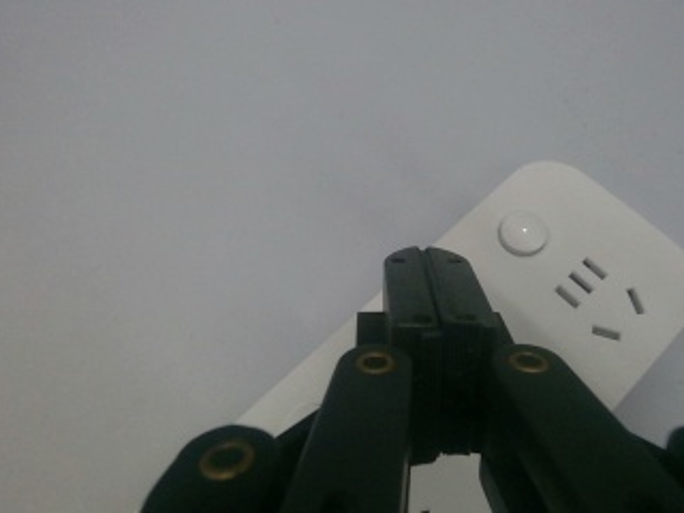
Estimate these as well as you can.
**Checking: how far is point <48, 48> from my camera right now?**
Its depth is about 9.2 in.

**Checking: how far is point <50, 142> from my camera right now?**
Its depth is about 8.2 in.

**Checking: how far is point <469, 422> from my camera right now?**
Its depth is about 2.8 in.

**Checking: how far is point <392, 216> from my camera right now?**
Its depth is about 7.1 in.

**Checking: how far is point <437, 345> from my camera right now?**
Its depth is about 2.7 in.

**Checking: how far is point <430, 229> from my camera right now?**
Its depth is about 7.0 in.

